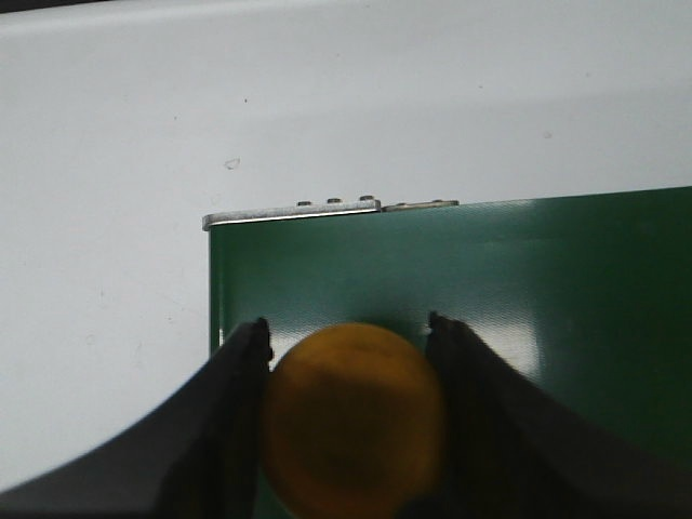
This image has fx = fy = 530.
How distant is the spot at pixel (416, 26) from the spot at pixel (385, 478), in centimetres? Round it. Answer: Straight-line distance, the spot at pixel (385, 478) to the spot at pixel (416, 26): 28 cm.
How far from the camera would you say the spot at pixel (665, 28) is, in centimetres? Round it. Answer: The range from the camera to the spot at pixel (665, 28) is 31 cm.
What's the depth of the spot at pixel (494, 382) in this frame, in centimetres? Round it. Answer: The depth of the spot at pixel (494, 382) is 9 cm.
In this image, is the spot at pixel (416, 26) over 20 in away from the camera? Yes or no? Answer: No.
